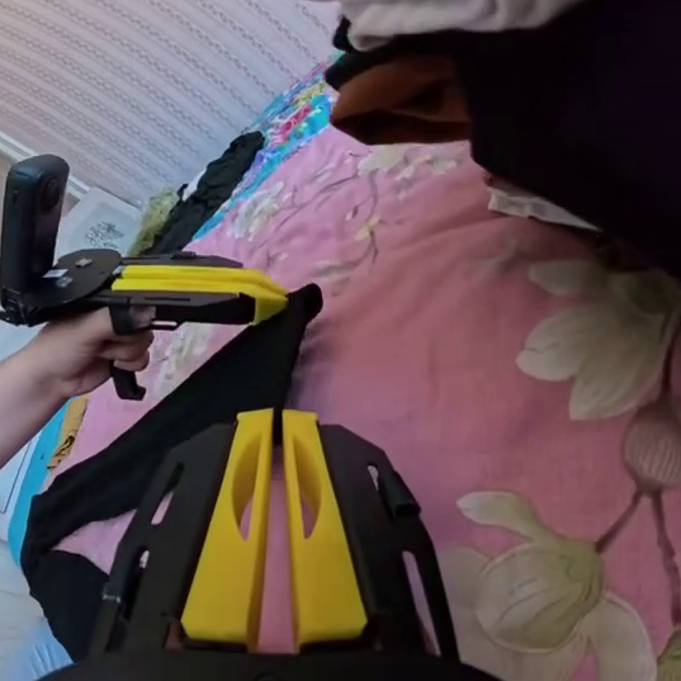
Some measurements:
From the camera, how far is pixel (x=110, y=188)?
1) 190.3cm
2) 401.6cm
1)
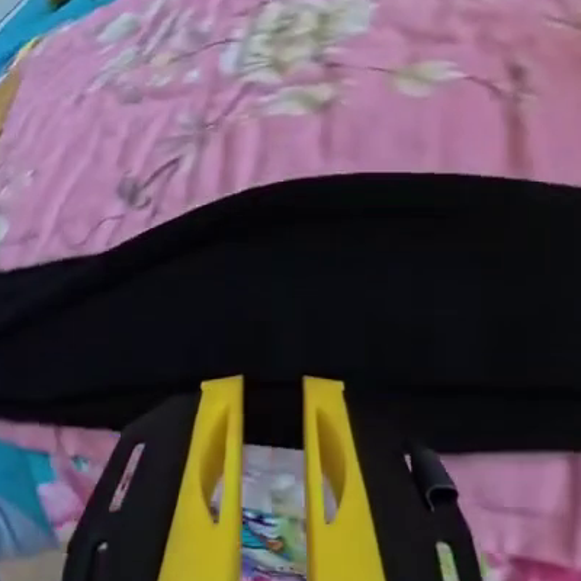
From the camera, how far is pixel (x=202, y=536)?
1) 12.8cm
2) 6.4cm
2)
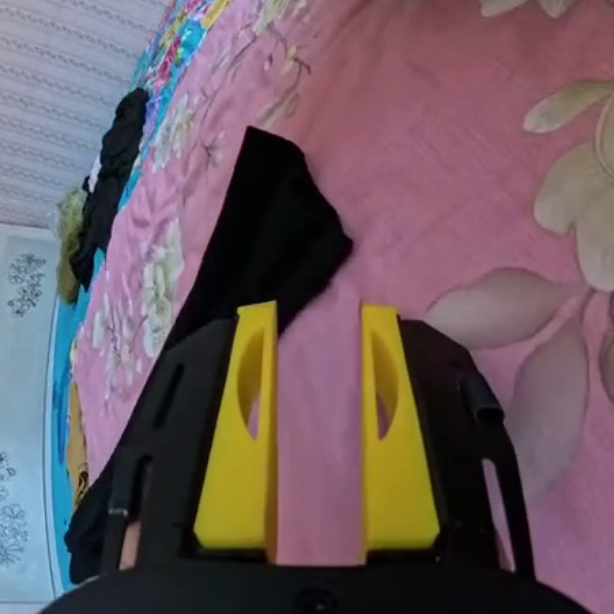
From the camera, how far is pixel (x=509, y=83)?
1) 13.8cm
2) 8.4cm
1)
